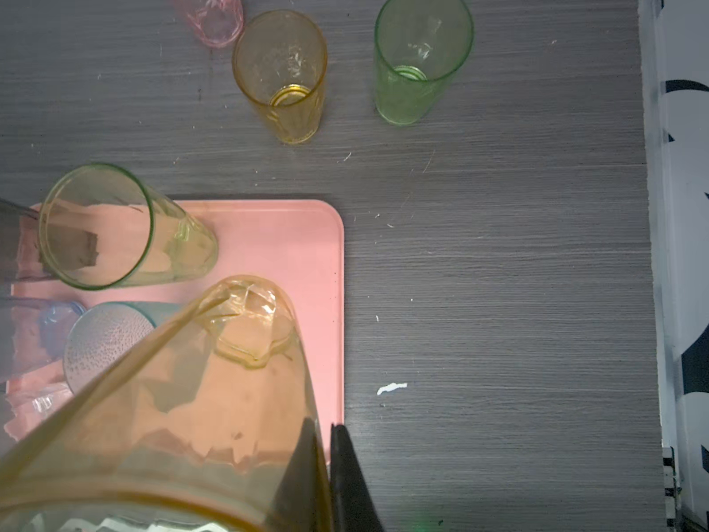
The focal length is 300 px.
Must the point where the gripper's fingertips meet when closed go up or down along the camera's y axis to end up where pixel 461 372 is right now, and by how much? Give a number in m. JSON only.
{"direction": "down", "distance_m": 0.058}

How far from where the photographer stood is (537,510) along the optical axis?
330mm

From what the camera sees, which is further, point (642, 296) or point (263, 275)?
point (642, 296)

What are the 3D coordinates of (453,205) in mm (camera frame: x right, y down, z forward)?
(109, -64, 347)

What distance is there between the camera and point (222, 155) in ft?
1.106

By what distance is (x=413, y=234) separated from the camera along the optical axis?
1.124 ft

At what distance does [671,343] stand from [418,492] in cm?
31.7

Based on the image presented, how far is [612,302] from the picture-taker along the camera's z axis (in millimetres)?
349

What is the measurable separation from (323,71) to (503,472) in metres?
0.414

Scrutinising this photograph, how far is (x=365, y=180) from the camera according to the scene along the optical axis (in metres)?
0.344

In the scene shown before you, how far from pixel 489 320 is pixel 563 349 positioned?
8.2 cm

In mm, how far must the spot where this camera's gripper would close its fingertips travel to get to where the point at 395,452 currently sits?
277

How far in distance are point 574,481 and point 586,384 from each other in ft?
0.312

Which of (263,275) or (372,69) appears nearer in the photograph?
(263,275)

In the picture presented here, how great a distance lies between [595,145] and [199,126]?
45.3 cm

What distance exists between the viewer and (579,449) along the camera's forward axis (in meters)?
0.337

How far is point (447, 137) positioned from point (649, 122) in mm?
221

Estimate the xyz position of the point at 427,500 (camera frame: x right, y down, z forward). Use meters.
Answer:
(0.077, 0.236, 0.325)

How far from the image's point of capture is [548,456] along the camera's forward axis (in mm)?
335

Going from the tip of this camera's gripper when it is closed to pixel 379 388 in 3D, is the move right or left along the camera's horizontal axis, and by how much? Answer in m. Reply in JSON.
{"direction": "right", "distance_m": 0.036}

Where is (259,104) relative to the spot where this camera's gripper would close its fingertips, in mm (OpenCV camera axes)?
(-74, -182, 159)

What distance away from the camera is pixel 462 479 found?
0.328 metres

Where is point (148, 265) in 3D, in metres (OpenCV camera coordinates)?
(-0.146, 0.000, 0.196)

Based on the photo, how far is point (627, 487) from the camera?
0.337 meters
